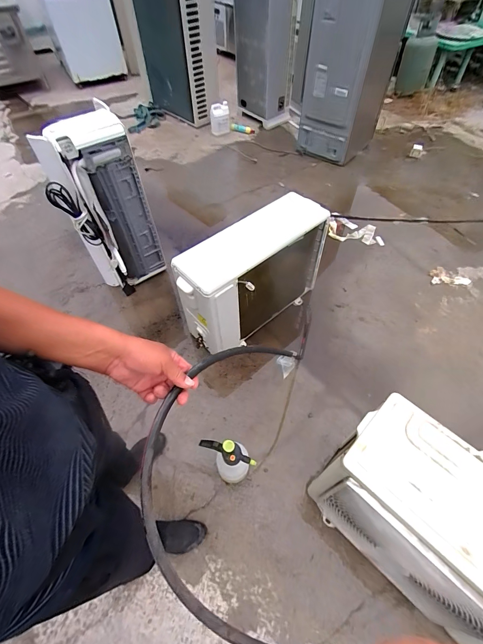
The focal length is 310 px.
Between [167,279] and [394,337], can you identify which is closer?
[394,337]

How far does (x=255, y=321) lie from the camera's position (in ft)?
5.463

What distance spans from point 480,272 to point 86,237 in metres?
2.462

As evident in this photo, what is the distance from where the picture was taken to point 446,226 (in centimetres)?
232.8

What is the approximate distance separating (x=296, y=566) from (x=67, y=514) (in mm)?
1121

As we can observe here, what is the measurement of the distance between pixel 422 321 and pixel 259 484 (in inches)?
49.58

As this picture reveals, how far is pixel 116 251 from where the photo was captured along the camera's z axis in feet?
5.509

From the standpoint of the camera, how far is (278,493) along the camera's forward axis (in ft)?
4.217

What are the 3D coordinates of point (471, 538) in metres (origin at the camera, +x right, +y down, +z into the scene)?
(0.539, 0.506, 0.717)

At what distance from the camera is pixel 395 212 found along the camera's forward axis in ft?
7.890

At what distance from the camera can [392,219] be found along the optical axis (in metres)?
2.380

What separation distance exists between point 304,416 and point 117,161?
1507mm

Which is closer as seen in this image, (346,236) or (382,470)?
(382,470)

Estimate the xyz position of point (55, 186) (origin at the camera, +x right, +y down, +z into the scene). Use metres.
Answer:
(-0.878, -0.640, 1.443)

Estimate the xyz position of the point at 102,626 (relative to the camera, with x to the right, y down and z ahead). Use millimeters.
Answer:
(-473, 1037, 1045)

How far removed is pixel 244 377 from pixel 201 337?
307 mm

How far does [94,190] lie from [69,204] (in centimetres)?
15.7

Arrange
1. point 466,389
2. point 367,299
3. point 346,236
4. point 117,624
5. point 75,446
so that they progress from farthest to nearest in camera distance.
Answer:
point 346,236, point 367,299, point 466,389, point 117,624, point 75,446

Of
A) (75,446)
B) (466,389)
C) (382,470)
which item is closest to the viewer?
(75,446)

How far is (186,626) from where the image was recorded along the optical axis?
1055 mm

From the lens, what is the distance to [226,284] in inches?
48.25

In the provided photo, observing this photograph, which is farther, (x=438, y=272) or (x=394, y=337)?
(x=438, y=272)

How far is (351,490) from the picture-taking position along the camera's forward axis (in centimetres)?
84.9
